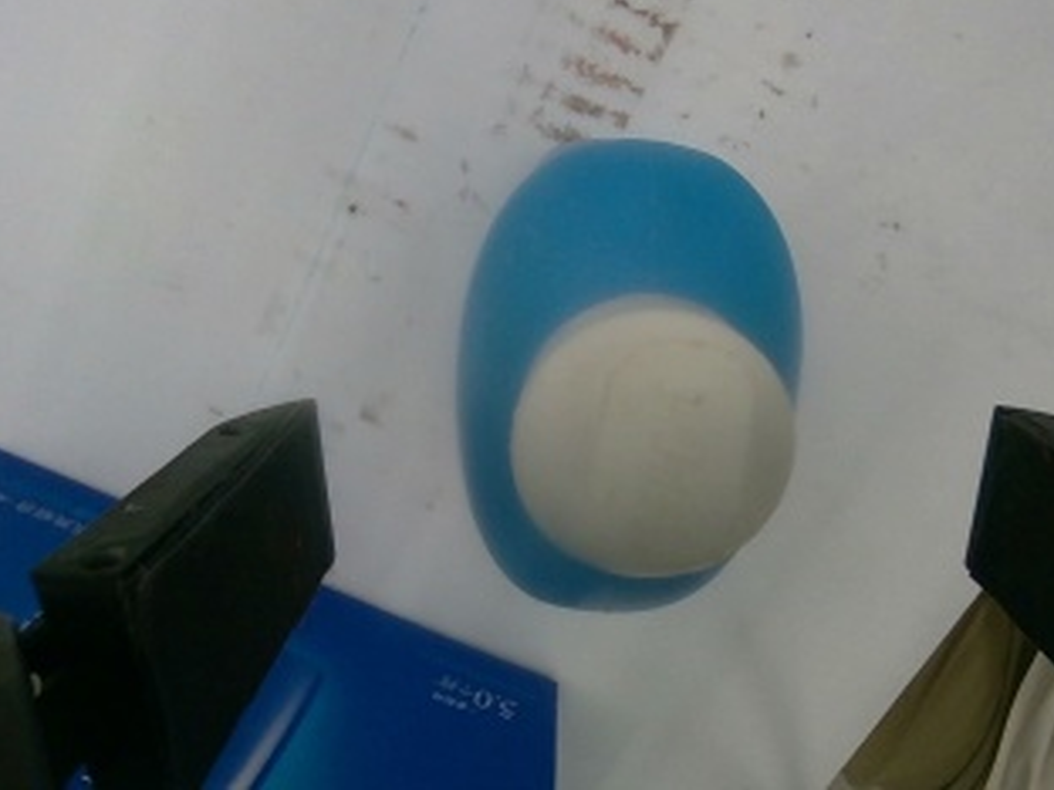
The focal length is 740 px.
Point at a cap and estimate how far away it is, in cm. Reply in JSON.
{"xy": [653, 440], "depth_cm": 7.2}
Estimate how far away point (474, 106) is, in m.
0.252
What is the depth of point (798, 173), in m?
0.260
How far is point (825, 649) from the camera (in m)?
0.309
